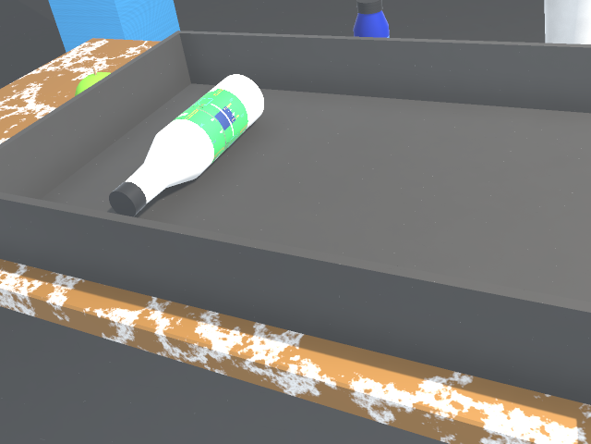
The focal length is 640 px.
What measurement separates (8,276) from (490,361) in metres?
0.424

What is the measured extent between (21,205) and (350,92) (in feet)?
1.381

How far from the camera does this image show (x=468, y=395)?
1.340 feet

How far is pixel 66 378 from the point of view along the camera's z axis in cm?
145.3

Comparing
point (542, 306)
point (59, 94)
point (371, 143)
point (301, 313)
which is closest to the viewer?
point (542, 306)

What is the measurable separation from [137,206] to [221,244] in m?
0.166

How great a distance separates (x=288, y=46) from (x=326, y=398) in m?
0.488

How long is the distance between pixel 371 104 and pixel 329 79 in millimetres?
67

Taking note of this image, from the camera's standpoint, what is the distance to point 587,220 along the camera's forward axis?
53.3 cm

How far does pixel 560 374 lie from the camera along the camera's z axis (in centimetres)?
38.7

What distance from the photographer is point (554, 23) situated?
2.360 ft

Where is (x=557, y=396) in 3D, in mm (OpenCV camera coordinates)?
(164, 109, 399)

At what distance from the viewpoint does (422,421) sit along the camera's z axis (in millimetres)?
412

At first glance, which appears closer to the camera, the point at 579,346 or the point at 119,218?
the point at 579,346

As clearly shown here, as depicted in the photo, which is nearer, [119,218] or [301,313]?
[301,313]

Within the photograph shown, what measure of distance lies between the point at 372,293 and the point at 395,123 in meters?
0.346

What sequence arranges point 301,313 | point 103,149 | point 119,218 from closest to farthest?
1. point 301,313
2. point 119,218
3. point 103,149

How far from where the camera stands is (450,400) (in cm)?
40.7

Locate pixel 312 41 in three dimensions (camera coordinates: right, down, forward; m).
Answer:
(0.021, -0.219, 0.773)

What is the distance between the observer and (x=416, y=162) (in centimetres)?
64.4

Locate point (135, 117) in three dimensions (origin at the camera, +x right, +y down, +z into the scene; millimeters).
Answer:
(-201, -130, 797)

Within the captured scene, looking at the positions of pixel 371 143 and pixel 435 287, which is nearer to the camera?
pixel 435 287

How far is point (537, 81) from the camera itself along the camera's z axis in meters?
0.686
